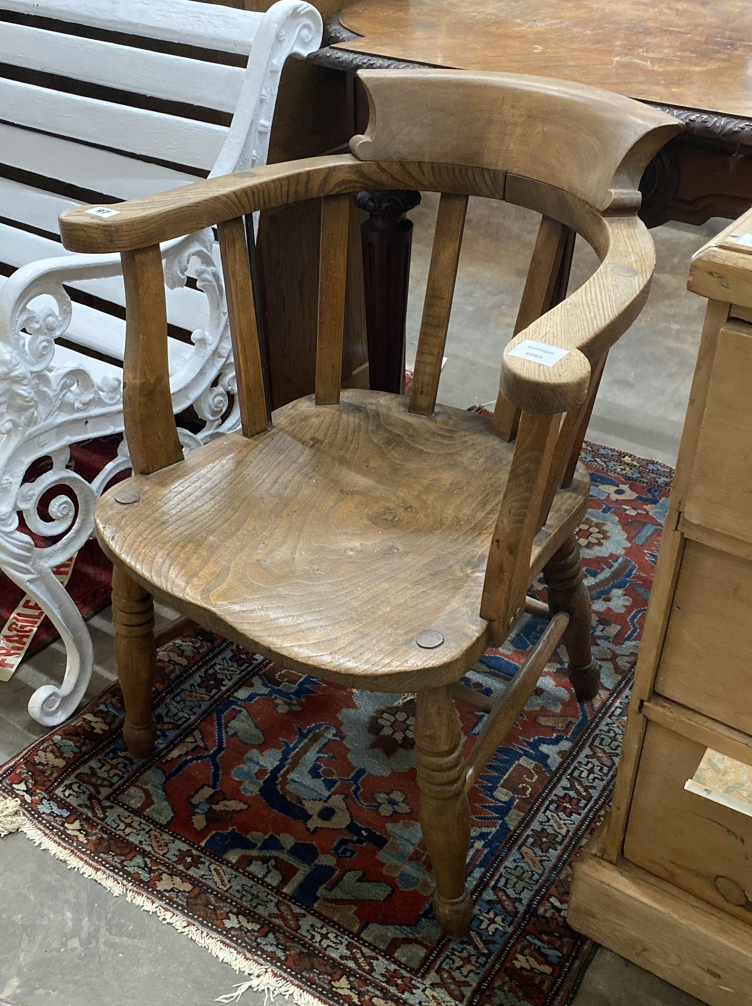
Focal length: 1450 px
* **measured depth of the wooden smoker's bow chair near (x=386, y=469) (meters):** 1.675
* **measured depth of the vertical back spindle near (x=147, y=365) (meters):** 1.559
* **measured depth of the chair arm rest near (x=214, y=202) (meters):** 1.550
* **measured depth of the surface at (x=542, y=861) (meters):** 1.719
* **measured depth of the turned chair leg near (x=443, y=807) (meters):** 1.495
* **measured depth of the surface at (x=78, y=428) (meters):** 1.808
